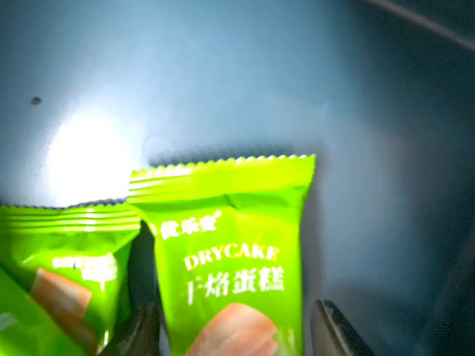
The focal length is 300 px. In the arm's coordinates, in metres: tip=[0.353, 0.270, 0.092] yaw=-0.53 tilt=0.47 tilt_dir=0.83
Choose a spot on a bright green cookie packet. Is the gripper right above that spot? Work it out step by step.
Bright green cookie packet: pixel (64, 249)
Where the gripper would land: (240, 313)
Offset right in the image: about -0.057 m
Offset up in the image: about 0.021 m
Image right, in the arm's axes = (cos(yaw), sin(yaw)) = (cos(-0.53), sin(-0.53)) = (0.863, -0.506)
Image up, in the arm's axes = (-sin(yaw), cos(yaw)) = (0.506, 0.863)
Move = offset right * image right + offset up * image up = -0.057 * (0.863, -0.506) + 0.021 * (0.506, 0.863) = (-0.039, 0.047) m
Target = tip + move = (0.353, 0.270) + (-0.039, 0.047) = (0.314, 0.317) m
Length of the move = sqrt((-0.039)^2 + 0.047^2) = 0.061 m
Lined up (within 0.02 m)? 0.061 >= 0.02, so no
